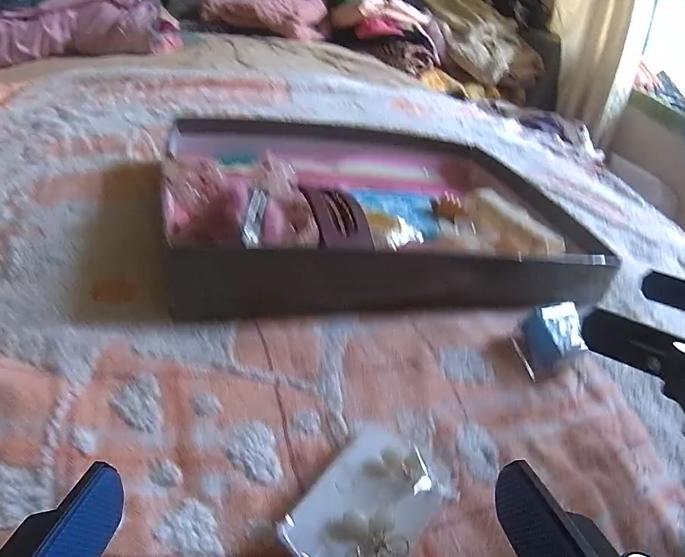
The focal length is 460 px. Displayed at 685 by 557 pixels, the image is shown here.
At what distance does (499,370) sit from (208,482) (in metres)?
0.150

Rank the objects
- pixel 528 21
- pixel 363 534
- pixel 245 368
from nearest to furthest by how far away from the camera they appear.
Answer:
pixel 363 534, pixel 245 368, pixel 528 21

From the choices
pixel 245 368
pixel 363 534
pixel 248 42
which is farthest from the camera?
pixel 248 42

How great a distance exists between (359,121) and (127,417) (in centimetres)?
53.9

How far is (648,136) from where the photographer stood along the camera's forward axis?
1.520 m

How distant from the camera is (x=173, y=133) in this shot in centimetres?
33.8

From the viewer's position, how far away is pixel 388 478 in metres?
0.147

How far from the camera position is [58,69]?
2.711ft

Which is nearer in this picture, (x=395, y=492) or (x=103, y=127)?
(x=395, y=492)

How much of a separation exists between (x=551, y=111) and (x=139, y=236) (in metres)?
1.987

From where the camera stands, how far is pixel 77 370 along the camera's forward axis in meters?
0.155

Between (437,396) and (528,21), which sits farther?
(528,21)

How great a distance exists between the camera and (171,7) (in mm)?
1602

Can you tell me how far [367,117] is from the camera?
637mm

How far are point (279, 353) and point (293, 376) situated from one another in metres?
0.015

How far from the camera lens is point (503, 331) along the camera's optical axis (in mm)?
246

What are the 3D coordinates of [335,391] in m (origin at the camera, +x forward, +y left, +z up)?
(0.185, 0.003, -0.046)

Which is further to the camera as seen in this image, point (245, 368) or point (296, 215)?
point (296, 215)

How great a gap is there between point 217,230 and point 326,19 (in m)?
1.774

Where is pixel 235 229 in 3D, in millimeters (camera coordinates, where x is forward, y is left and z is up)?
(210, 50, 24)

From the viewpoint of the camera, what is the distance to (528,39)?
1.775 m

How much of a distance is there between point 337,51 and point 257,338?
1401mm

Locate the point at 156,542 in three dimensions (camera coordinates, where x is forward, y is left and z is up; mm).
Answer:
(115, 56, -79)
